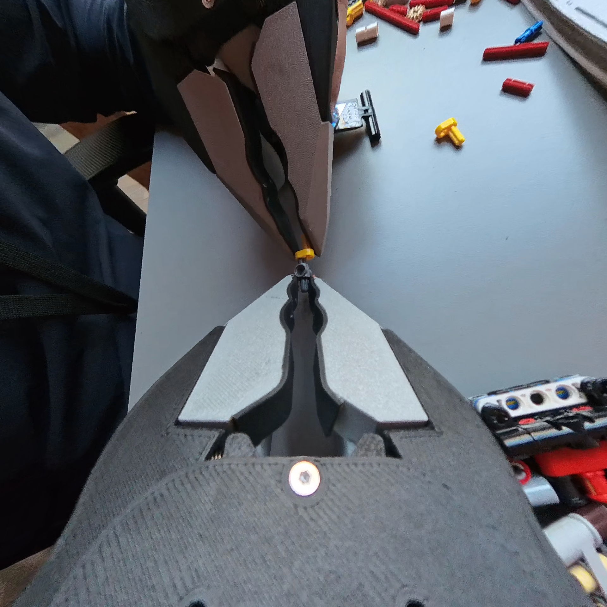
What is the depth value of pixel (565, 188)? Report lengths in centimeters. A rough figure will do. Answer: ~12 centimeters.
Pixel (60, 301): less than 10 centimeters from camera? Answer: No.
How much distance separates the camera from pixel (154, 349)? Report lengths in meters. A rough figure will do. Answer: ~0.20 meters.
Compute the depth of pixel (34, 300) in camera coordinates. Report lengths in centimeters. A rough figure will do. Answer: ~17 centimeters.
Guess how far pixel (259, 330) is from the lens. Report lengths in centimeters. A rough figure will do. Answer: ~9 centimeters.
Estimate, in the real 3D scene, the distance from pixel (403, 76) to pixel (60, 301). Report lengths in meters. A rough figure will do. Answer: ~0.30 meters.
